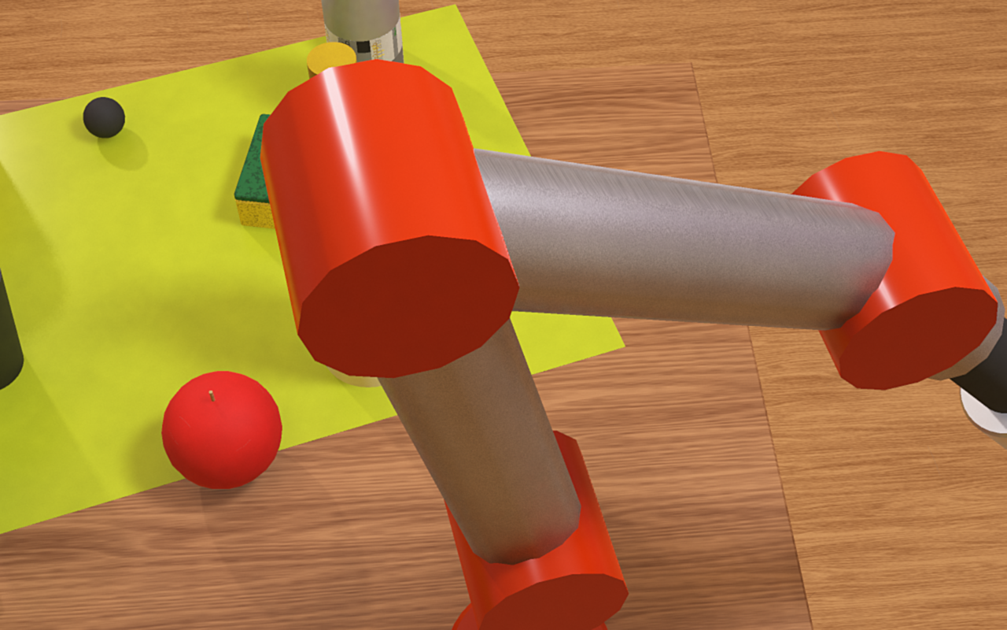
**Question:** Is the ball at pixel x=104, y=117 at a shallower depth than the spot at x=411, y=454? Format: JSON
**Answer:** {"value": false}

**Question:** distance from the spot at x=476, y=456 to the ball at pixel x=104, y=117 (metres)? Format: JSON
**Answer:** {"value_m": 0.70}

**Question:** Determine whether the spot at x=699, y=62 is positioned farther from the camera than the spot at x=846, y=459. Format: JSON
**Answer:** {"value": true}

